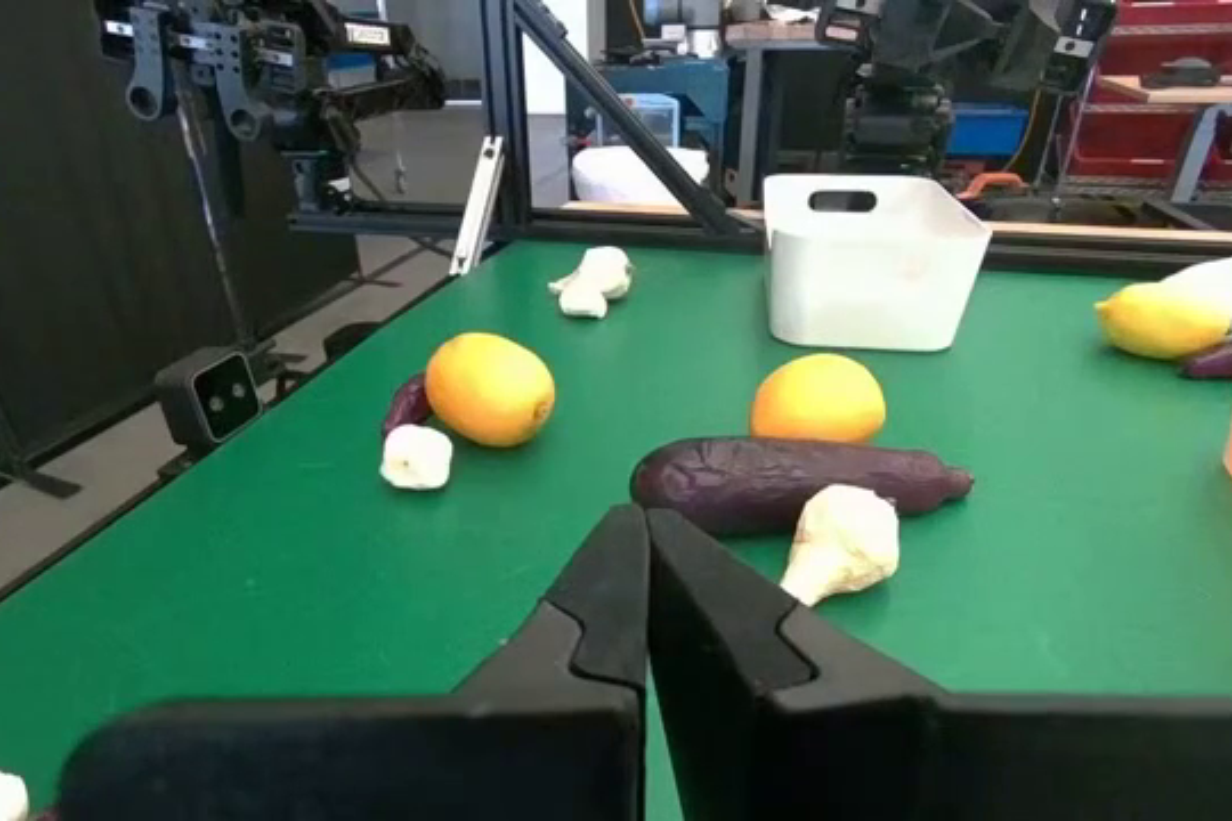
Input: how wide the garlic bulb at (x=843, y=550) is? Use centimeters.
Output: To grasp the garlic bulb at (x=843, y=550), the gripper must open about 3.9 centimeters.
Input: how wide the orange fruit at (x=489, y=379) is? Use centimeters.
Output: To grasp the orange fruit at (x=489, y=379), the gripper must open about 7.0 centimeters.
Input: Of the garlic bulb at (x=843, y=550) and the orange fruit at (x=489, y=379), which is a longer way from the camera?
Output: Checking the garlic bulb at (x=843, y=550) against the orange fruit at (x=489, y=379), the farther from the camera turns out to be the orange fruit.
